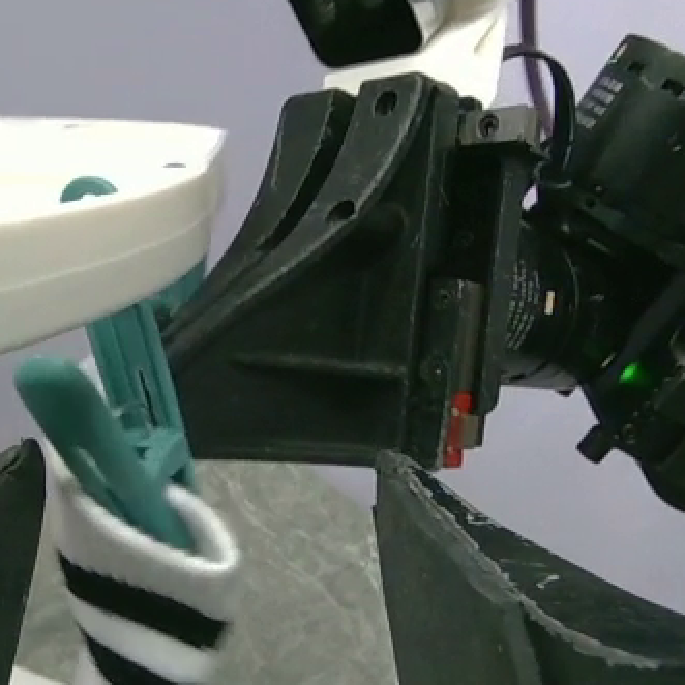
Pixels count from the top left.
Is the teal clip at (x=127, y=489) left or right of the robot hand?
Left.
